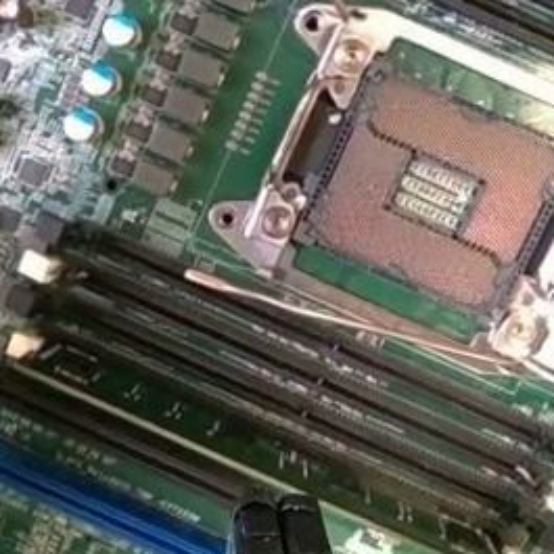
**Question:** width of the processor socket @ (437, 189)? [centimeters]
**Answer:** 5.9 centimeters

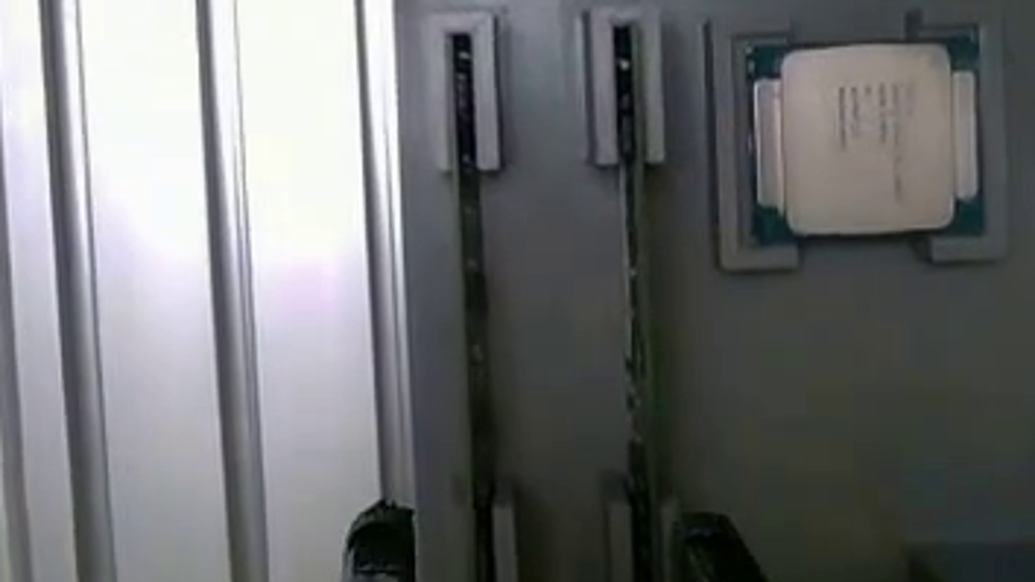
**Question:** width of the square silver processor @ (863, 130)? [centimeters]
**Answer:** 4.9 centimeters

